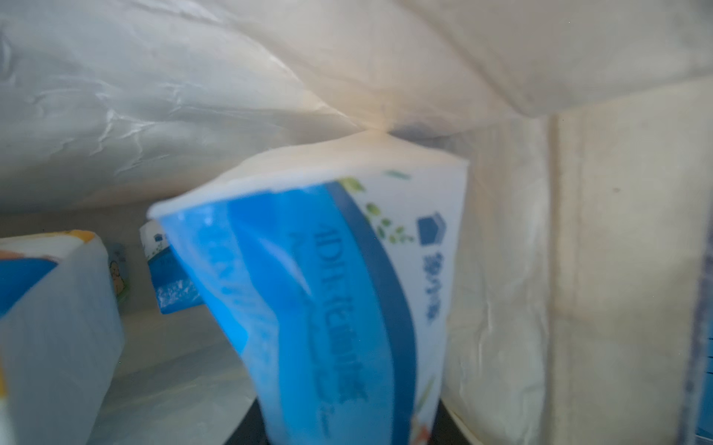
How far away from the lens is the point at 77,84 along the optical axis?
80mm

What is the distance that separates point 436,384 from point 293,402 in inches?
1.43

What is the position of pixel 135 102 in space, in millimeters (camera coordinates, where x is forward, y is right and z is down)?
(92, -79, -40)

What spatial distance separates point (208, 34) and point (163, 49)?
15 mm

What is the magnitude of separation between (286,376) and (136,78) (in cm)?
9.7

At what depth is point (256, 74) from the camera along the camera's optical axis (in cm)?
8.4

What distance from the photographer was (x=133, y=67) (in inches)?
3.04

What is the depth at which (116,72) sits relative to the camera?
78 mm

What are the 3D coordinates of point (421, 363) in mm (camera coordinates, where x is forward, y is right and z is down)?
(62, 18, 34)

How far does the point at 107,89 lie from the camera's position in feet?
0.276

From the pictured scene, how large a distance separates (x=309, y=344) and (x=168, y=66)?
8.9 centimetres

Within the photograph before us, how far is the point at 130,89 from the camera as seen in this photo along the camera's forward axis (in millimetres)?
86

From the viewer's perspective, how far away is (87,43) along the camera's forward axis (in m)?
0.068

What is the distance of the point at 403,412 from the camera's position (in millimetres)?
57

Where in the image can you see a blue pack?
(328, 289)
